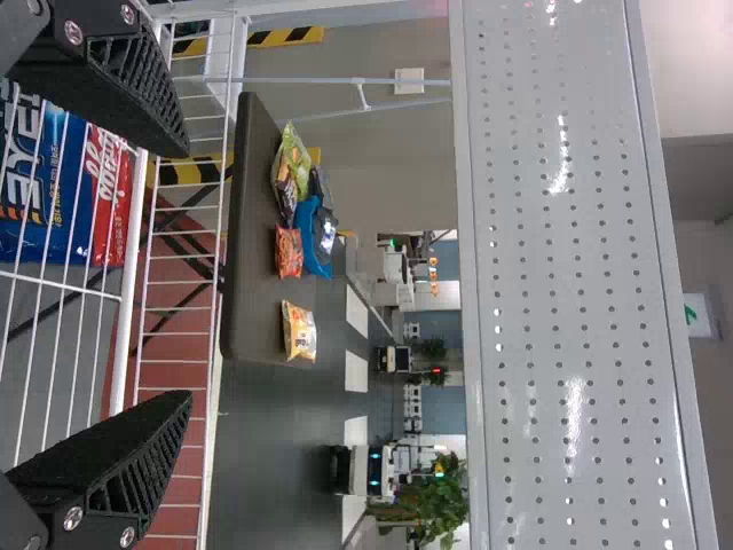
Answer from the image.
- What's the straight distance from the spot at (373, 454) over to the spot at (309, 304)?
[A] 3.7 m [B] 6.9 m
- A
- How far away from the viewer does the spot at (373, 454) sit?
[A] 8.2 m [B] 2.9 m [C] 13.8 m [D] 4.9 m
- D
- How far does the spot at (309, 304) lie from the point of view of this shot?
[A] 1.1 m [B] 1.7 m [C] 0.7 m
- B
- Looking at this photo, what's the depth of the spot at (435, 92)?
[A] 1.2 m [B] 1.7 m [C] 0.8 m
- B
